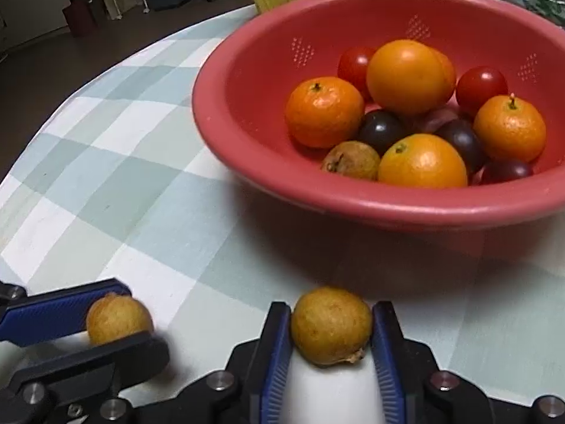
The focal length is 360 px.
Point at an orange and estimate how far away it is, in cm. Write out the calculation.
Location: (422, 159)
Endpoints: (381, 159), (463, 162)
Size in pixels = √((463 − 381)² + (162 − 159)²) = 82 px
Physical size ≈ 3.2 cm
Depth = focal length × physical size ÷ size in pixels = 360 × 3.2 ÷ 82 = 14.0 cm
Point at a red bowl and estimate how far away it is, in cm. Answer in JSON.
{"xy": [297, 42], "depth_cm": 19.8}
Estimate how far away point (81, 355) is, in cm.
8.4
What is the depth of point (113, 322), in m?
0.102
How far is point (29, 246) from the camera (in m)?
0.173
